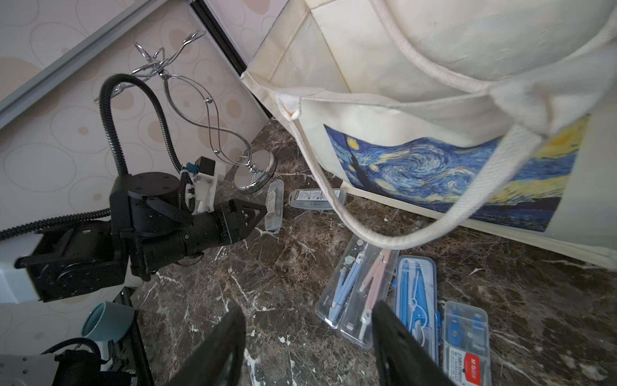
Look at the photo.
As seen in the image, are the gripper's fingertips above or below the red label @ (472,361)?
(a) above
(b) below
a
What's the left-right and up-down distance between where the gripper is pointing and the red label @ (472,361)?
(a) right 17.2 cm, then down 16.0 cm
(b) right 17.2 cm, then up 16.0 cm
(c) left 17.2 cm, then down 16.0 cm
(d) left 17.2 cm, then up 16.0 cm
a
